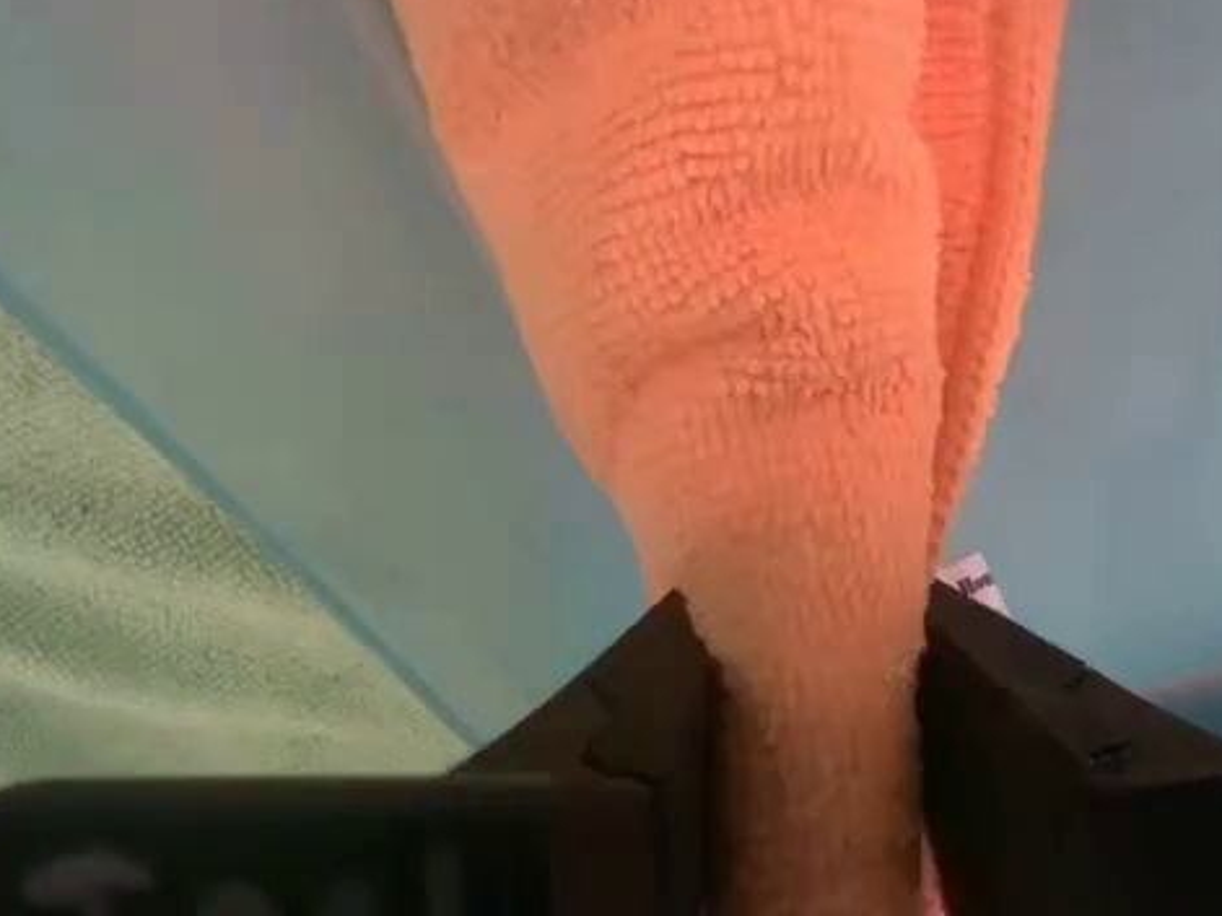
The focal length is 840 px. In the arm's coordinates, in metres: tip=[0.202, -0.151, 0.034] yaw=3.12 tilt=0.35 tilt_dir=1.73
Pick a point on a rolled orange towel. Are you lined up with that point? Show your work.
Rolled orange towel: pixel (769, 450)
Where the gripper would land: (801, 595)
Error right in the image ~ -0.006 m
Error up in the image ~ 0.031 m
Image right, in the arm's axes = (cos(yaw), sin(yaw)) = (cos(3.12), sin(3.12)) = (-1.000, 0.022)
Image up, in the arm's axes = (-sin(yaw), cos(yaw)) = (-0.022, -1.000)
Move = error right * image right + error up * image up = -0.006 * (-1.000, 0.022) + 0.031 * (-0.022, -1.000) = (0.005, -0.031) m
Target = tip + move = (0.202, -0.151) + (0.005, -0.031) = (0.207, -0.182) m
Length of the move = sqrt(0.005**2 + (-0.031)**2) = 0.031 m
Lined up (within 0.02 m)? 0.031 >= 0.02, so no
